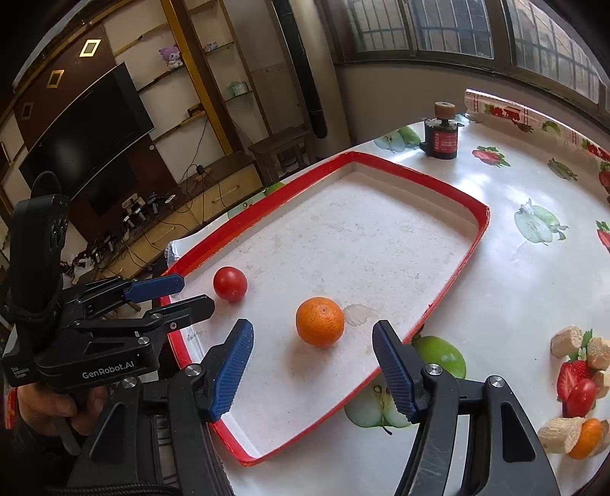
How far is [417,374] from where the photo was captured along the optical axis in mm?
72

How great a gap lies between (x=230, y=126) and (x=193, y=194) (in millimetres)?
669

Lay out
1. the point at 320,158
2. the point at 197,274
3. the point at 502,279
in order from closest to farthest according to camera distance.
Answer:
the point at 502,279 → the point at 197,274 → the point at 320,158

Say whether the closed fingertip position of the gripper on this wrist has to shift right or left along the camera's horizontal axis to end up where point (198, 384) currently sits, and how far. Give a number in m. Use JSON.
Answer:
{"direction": "left", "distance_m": 0.041}

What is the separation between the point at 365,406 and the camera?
0.451 ft

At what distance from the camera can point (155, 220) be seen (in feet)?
4.709

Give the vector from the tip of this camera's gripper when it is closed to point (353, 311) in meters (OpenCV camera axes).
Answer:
(0.032, 0.002, 0.052)

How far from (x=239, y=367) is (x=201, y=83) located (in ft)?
6.639

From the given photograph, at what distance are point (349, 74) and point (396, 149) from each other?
1777 millimetres

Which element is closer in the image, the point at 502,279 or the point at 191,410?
the point at 191,410

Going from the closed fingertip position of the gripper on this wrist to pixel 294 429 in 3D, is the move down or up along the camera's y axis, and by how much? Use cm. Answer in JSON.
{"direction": "down", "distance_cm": 7.8}

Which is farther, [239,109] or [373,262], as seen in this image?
[239,109]

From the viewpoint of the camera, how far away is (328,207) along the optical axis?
0.890ft

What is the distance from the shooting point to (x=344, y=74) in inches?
59.01

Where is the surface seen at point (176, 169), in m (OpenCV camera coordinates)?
(-1.159, -0.802, 1.667)

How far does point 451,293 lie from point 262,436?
186mm

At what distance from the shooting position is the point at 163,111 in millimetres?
1300

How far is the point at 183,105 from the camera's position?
1.356 m

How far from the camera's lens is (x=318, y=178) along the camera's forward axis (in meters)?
0.291

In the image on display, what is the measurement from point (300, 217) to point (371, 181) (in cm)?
11.0

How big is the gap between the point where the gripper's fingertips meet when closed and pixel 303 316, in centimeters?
2.8

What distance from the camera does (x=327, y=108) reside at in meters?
1.596

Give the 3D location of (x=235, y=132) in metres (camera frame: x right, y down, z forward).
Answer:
(-0.635, -1.090, 1.678)

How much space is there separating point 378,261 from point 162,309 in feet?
0.589

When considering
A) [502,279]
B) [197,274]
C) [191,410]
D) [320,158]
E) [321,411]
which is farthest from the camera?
[320,158]

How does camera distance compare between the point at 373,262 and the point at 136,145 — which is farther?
the point at 136,145

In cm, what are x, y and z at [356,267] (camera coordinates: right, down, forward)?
(4.1, 0.4, 20.8)
